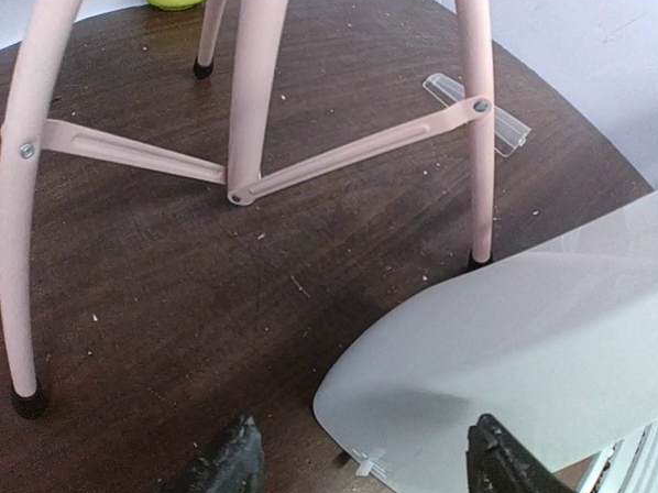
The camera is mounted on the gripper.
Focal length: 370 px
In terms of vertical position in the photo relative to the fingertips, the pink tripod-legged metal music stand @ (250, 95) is further up.
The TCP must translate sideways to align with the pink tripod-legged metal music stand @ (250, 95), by 0.053 meters to the left.
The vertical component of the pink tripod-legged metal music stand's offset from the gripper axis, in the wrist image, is 0.084 meters up.
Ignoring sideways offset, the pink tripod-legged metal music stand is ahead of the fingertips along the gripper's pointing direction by 0.106 meters.
